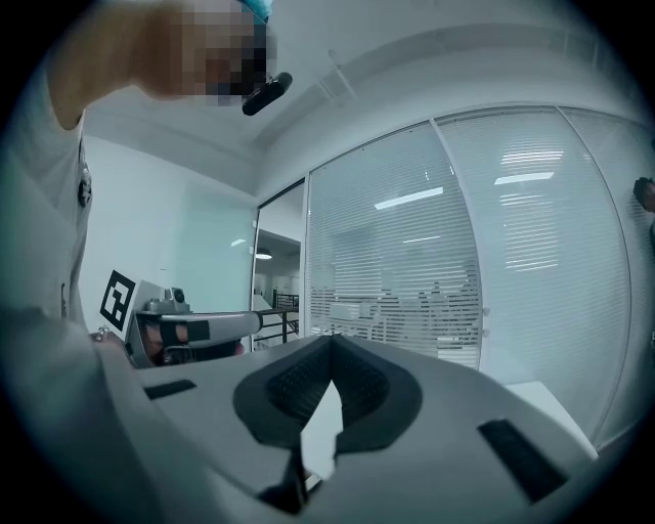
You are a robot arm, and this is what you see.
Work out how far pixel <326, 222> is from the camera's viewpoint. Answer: 107.6 centimeters
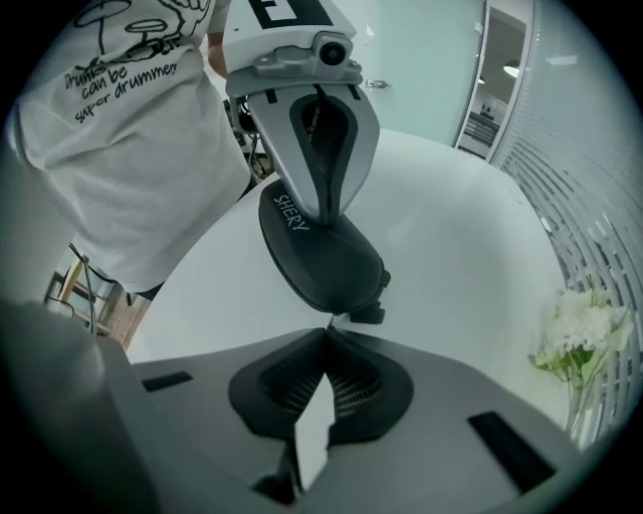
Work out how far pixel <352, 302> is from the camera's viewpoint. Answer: 8.5 centimeters
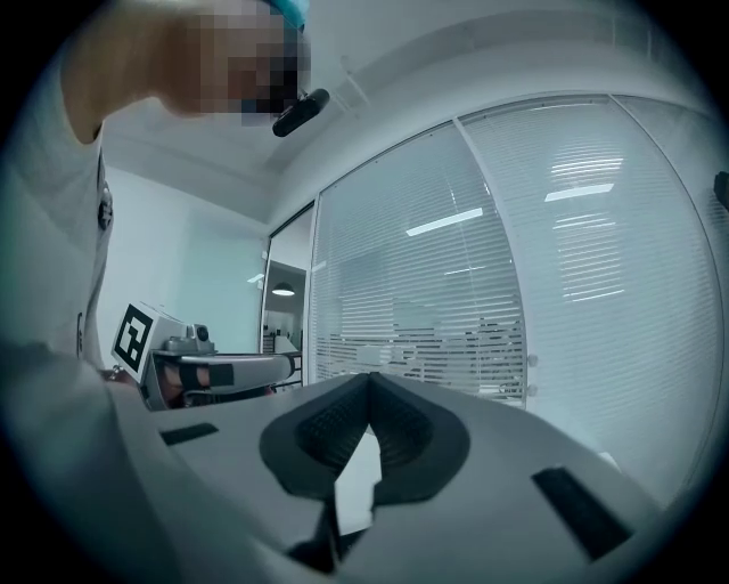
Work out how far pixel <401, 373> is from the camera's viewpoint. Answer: 64.0 centimeters
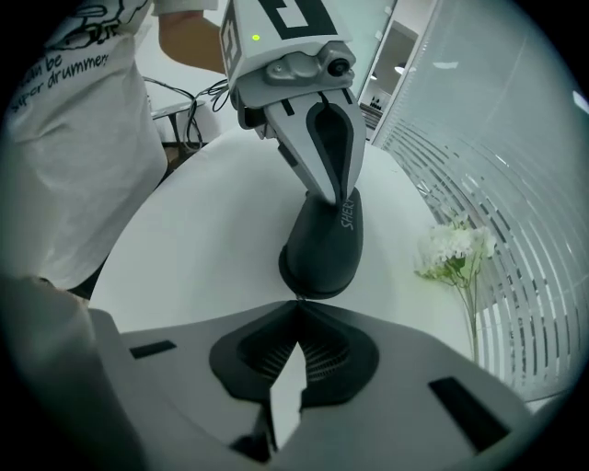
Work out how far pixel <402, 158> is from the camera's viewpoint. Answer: 44.2 centimeters
